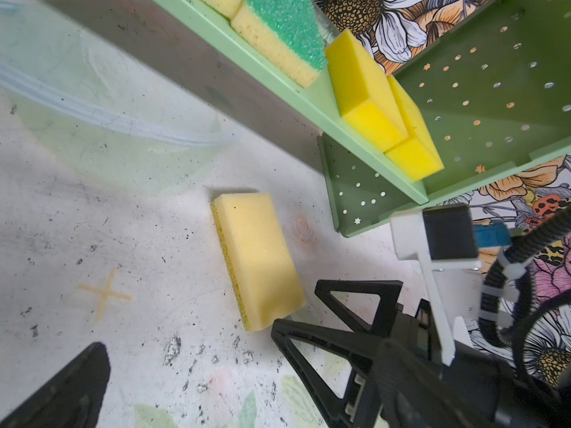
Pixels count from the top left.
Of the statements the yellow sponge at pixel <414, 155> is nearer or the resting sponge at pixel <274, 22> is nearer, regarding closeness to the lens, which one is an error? the yellow sponge is nearer
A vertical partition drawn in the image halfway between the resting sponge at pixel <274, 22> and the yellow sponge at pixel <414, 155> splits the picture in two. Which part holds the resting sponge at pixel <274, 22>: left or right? left
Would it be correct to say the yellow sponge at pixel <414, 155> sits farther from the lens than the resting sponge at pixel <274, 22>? yes
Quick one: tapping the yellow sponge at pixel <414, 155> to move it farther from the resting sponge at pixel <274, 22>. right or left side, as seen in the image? left
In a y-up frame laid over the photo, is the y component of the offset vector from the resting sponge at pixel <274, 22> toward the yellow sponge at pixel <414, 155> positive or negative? negative
